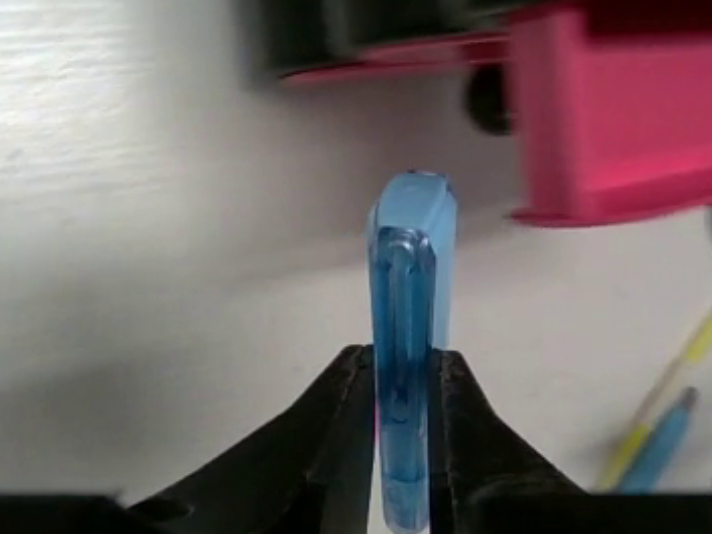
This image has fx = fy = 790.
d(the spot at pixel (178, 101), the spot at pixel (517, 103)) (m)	0.151
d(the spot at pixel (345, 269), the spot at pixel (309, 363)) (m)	0.042
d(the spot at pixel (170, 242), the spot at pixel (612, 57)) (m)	0.170
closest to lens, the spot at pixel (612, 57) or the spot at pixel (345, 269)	spot at pixel (612, 57)
